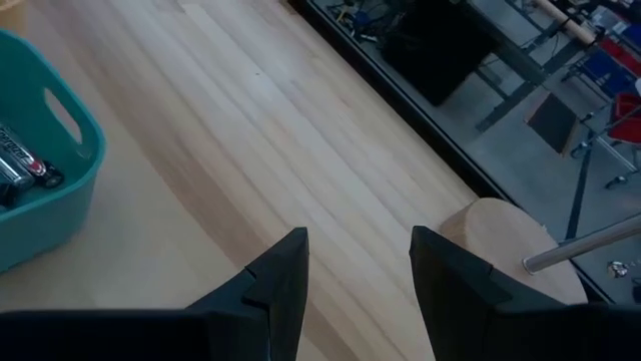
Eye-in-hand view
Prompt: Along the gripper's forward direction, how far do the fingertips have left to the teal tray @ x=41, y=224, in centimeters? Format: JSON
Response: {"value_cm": 2}

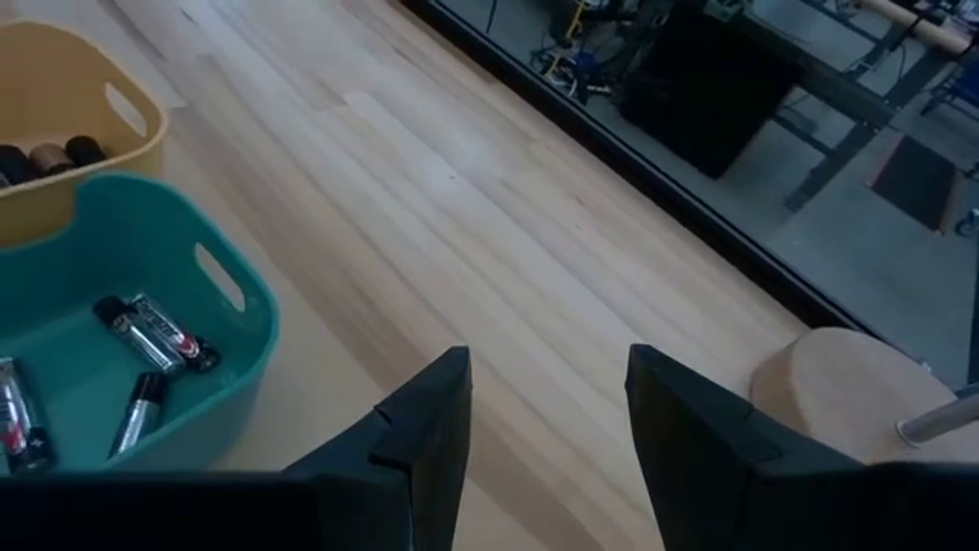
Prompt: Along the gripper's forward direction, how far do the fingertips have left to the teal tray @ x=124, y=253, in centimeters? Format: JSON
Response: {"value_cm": 9}

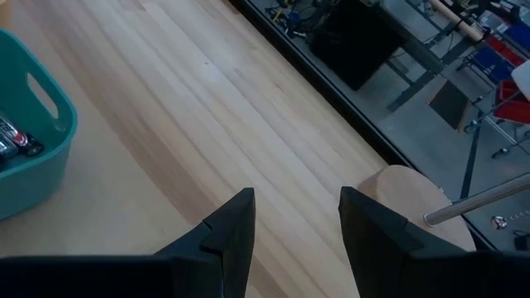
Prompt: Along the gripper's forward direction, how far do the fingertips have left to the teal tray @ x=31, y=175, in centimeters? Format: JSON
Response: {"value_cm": 2}

